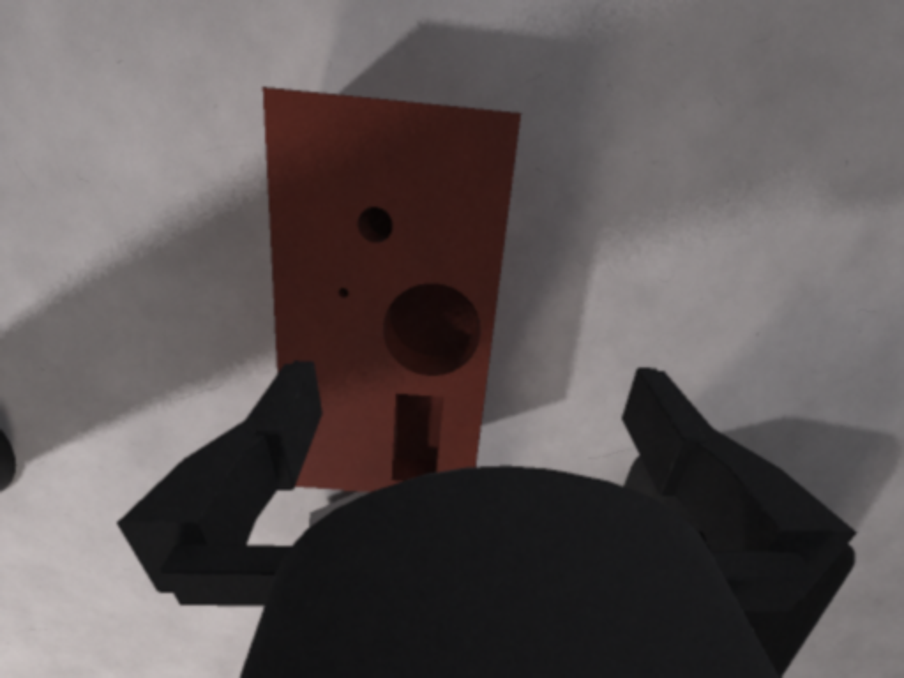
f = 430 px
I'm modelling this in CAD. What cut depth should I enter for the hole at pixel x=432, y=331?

0.027 metres

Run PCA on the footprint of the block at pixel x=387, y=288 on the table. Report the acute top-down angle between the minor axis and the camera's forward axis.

85 deg

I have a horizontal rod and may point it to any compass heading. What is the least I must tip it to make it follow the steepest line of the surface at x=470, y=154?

0 deg

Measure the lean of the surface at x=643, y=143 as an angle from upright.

90 deg

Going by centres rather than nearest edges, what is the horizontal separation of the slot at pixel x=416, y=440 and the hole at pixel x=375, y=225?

0.110 metres

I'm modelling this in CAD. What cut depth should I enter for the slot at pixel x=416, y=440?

0.021 metres

